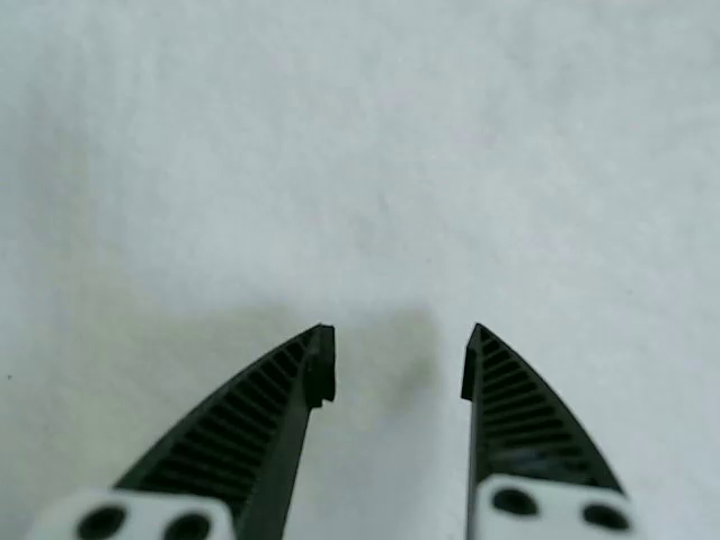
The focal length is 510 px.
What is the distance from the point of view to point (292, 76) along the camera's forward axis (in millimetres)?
164

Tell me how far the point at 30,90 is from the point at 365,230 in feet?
0.402

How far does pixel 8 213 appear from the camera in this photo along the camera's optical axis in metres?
0.165

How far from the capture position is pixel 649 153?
15.1cm

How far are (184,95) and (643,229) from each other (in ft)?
0.487

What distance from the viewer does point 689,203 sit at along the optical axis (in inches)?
5.91

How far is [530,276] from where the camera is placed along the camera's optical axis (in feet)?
0.491

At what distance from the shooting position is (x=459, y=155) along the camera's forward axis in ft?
0.512

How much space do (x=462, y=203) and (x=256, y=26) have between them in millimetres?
89

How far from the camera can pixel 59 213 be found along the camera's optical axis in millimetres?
165

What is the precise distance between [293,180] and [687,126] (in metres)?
0.119

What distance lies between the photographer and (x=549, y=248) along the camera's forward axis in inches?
5.91

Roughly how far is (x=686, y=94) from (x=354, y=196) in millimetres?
105

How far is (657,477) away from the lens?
0.452ft

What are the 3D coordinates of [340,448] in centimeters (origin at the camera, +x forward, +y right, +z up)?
(14.8, -0.6, -5.2)

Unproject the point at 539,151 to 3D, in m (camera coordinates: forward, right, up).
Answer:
(0.154, 0.054, 0.036)

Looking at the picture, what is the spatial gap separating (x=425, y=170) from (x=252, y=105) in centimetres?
5.9

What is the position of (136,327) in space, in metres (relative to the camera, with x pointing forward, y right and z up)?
(0.158, -0.069, -0.018)
